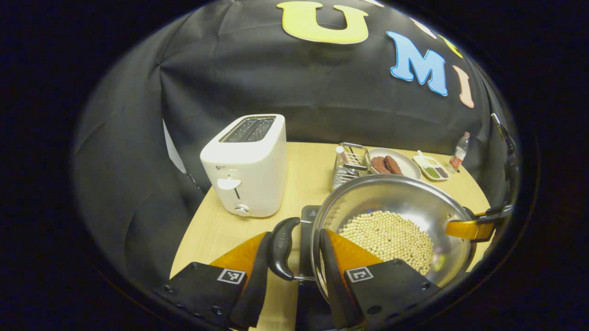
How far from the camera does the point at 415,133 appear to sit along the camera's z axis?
0.484 metres

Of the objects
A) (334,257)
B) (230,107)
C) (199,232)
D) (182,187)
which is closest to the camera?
(334,257)

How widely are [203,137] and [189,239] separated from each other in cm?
49.9

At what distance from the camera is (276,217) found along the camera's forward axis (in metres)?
0.291

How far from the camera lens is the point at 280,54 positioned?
0.344m

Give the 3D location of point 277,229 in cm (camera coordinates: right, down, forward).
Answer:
(-1.6, 7.0, 13.2)

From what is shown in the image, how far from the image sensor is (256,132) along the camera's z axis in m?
0.278

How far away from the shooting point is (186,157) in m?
0.637

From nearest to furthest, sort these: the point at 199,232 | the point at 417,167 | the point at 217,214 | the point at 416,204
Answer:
the point at 416,204 → the point at 199,232 → the point at 217,214 → the point at 417,167

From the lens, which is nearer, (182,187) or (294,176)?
(294,176)

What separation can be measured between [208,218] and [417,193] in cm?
42.8

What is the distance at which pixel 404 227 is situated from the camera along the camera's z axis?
178mm

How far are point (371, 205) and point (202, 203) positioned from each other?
368 mm

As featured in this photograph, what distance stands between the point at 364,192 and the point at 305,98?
0.393m

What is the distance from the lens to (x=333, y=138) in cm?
55.5

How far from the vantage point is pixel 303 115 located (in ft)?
1.636

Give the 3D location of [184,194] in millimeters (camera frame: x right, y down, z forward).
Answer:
(-526, 154, 557)

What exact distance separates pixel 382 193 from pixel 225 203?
29.3 centimetres

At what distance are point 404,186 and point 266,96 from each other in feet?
1.598

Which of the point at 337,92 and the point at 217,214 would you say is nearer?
the point at 217,214

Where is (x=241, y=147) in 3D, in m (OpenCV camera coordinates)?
(-0.083, -0.032, 0.221)

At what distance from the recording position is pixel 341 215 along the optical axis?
0.197 m

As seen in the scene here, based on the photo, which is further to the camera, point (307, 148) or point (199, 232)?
point (307, 148)
